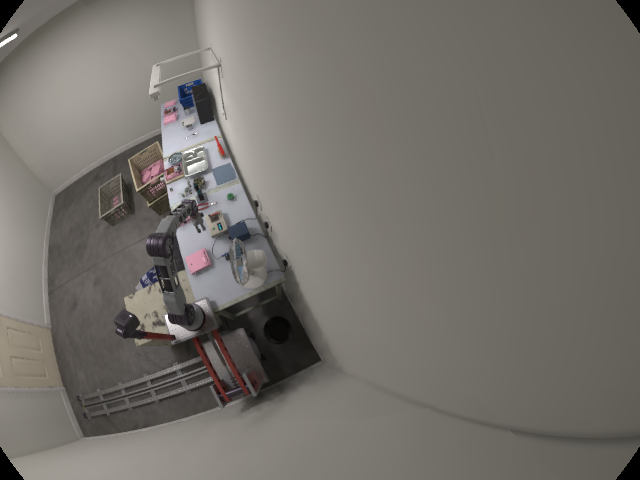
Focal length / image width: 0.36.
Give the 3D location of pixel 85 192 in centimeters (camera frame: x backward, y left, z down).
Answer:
(-219.3, 367.9, -74.5)

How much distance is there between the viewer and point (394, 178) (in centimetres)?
30.8

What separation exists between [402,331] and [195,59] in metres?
3.712

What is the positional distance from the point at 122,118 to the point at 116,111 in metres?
0.168

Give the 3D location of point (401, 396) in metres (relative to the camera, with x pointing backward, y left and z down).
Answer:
(-0.591, -0.264, 0.507)

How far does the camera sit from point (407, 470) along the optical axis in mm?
258

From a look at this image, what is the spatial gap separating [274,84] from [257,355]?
6.049ft

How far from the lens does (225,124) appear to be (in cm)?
171.7

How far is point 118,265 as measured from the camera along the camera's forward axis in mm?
1939

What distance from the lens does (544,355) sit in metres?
0.151

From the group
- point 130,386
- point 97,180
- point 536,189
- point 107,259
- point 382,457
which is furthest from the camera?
point 97,180

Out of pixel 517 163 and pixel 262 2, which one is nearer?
pixel 517 163

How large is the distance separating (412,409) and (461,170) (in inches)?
24.57

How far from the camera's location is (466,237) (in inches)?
9.12

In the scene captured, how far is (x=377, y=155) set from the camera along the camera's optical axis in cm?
31.8

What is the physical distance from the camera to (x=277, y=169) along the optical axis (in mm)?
809

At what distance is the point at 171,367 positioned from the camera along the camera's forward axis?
5.352 ft

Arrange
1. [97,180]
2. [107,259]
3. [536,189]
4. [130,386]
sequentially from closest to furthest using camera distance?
[536,189] < [130,386] < [107,259] < [97,180]

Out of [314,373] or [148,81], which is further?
[148,81]

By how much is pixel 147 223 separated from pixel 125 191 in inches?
24.06

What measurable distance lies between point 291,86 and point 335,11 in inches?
9.61

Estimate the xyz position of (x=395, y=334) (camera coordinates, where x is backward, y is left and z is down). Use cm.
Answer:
(-48.6, -17.6, 22.1)

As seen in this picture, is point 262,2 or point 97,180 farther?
point 97,180
